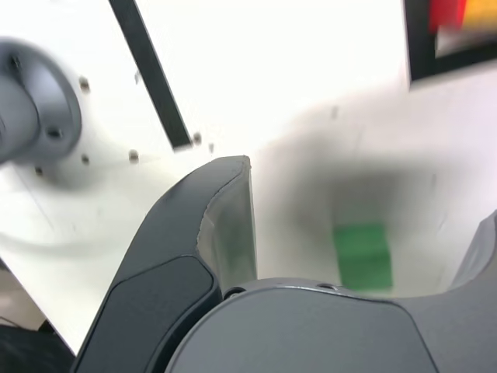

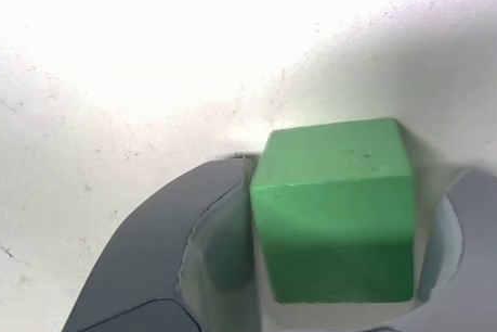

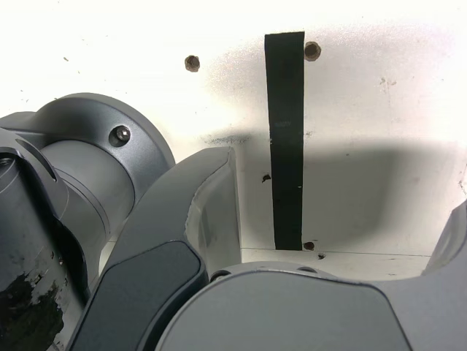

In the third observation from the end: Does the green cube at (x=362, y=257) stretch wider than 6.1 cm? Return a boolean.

false

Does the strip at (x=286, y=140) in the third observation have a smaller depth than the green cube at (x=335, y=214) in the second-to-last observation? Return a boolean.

false

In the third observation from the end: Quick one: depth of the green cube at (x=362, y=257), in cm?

about 23.1 cm

